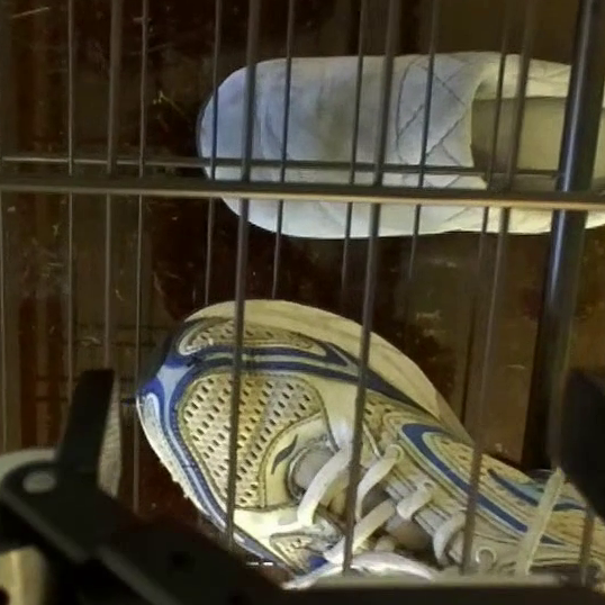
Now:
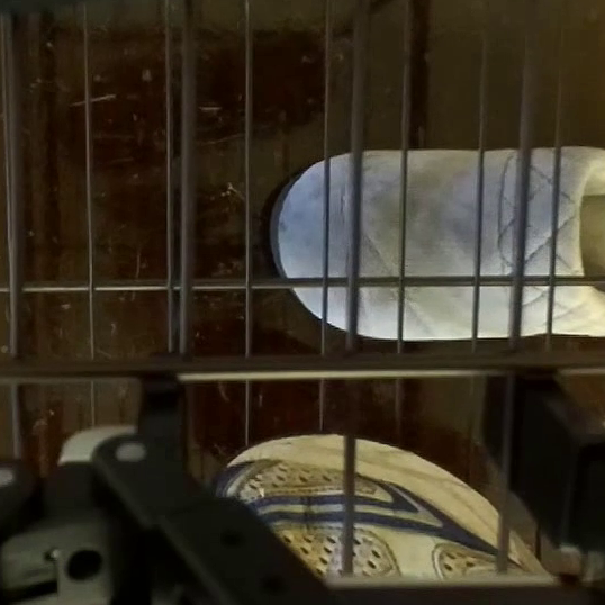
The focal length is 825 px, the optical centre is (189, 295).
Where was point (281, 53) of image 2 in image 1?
out of view
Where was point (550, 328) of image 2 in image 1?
[453, 225]
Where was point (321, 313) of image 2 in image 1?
[241, 212]
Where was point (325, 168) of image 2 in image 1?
[248, 75]
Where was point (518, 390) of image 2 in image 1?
on the gripper
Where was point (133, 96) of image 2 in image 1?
[65, 7]
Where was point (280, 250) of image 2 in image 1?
[203, 153]
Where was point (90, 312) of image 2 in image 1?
[34, 214]
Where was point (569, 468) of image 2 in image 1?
on the gripper
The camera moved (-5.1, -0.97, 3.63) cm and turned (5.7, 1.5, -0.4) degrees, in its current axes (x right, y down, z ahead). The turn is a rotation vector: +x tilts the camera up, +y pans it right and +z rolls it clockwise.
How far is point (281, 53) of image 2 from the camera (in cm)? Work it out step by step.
Match in image 1: out of view, so can't triangulate
Depth by eye ≈ 44.3 cm
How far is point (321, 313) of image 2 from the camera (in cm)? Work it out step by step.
Match in image 1: (241, 212)
Lens distortion: small
Without the rotation = (241, 212) rotated by (-5.7, -1.5, 0.4) degrees = (219, 295)
Disparity in x = 219 - 321 = -102 px
Pixels from centre = 219 - 189 = 30 px
Depth = (focal length × move right - pixels from centre × move ahead) / disparity = (825 × (-5.1) - 30 × 3.63) / (-102) = (-4207.5 - 108.9) / (-102) = -4316.4 / (-102) = 42.3 cm
